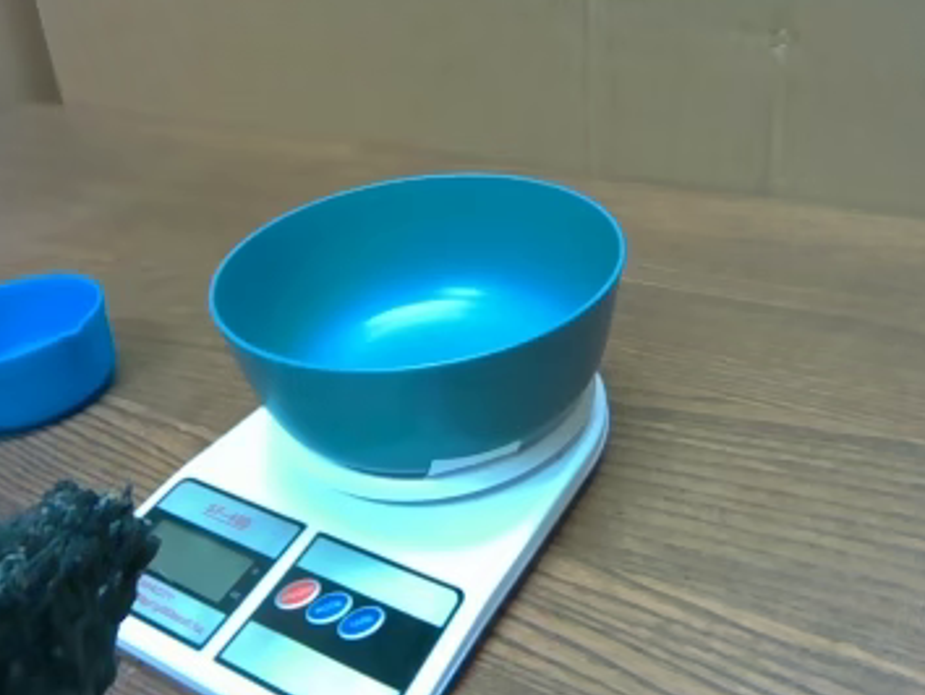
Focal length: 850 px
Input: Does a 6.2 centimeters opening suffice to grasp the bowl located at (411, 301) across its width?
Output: no
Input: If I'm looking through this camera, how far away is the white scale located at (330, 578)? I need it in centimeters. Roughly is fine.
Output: 30 centimeters
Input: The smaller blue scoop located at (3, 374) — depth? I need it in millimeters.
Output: 398 millimeters
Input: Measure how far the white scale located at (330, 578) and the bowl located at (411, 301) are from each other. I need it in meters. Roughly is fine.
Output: 0.15 meters
